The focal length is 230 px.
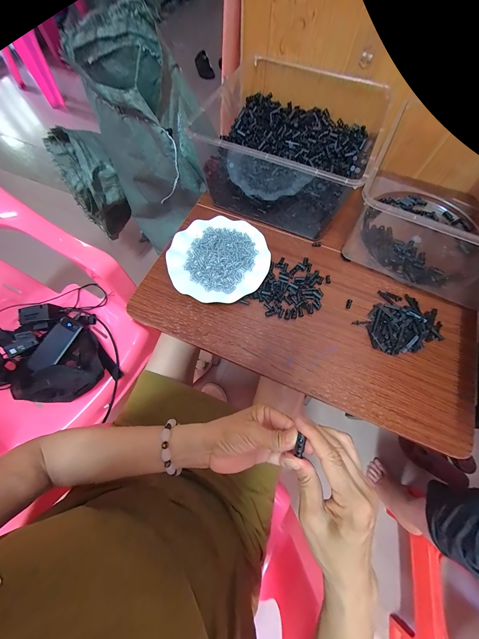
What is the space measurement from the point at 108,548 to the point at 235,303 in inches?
12.84

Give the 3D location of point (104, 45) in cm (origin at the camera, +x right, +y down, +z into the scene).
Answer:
(-25.6, -51.7, 42.7)

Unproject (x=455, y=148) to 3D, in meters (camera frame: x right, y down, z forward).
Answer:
(0.432, -0.342, 0.451)

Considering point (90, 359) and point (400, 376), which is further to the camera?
point (90, 359)

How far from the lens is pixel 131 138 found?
0.44 metres

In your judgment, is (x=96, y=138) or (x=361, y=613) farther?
(x=96, y=138)

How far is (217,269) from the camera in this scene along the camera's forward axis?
40.6cm

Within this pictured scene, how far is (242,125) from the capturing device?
0.44 m

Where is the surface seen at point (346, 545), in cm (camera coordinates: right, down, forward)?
(9.1, 19.3, 19.2)

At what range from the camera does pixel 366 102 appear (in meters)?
0.45

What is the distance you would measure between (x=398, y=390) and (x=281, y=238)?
1.102 feet

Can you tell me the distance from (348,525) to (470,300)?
436 mm

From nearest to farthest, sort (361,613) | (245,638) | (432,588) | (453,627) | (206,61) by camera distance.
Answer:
(361,613) → (245,638) → (432,588) → (453,627) → (206,61)

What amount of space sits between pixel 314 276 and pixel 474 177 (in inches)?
16.37

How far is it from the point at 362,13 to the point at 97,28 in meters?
0.44

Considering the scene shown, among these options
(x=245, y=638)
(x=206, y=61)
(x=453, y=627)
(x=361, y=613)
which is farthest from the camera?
(x=206, y=61)

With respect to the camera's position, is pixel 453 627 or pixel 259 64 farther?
pixel 453 627

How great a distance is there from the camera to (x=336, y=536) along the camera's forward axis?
192 millimetres

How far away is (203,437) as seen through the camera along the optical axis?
0.850ft

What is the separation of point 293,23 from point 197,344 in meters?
0.58

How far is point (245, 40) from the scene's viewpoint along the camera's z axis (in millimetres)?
425

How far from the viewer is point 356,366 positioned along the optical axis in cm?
36.5

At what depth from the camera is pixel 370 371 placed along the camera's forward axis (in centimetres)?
36.1
